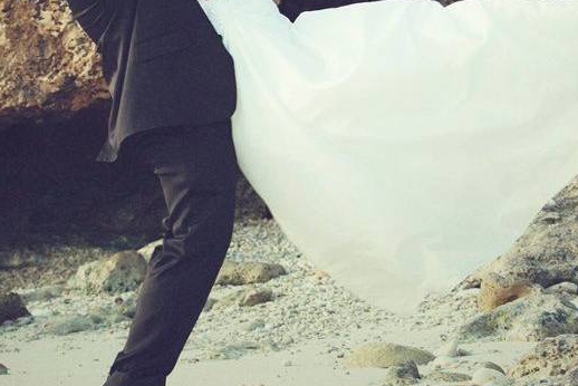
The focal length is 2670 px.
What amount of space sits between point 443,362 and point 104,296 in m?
4.29

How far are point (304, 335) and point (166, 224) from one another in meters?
2.66

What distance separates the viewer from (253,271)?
13.1 meters

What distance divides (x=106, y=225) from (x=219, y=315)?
12.5 ft

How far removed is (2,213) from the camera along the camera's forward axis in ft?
51.0

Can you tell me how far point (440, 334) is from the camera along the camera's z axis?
34.5 ft

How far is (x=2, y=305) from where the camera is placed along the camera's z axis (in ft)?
41.2

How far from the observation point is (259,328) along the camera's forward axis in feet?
37.1

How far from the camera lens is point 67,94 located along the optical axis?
1368 centimetres

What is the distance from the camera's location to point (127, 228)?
51.3 ft

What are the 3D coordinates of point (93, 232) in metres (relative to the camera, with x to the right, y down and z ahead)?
(-1.14, 0.23, 15.58)

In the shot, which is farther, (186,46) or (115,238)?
(115,238)

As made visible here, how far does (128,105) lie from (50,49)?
5421mm

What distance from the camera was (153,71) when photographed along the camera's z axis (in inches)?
319

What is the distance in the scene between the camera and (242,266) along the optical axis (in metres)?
13.3

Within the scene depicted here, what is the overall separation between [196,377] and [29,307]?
3.84m

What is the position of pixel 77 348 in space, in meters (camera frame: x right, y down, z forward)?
(-0.89, 0.66, 11.28)

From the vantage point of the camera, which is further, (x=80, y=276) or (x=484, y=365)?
(x=80, y=276)

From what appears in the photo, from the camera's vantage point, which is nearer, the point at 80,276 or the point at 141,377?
the point at 141,377

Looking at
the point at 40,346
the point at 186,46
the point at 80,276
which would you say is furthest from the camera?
the point at 80,276

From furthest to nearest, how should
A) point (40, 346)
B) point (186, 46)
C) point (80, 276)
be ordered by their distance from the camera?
point (80, 276)
point (40, 346)
point (186, 46)

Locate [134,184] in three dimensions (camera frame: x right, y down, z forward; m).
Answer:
(-0.92, -0.05, 15.91)

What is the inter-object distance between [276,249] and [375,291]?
5.95 metres
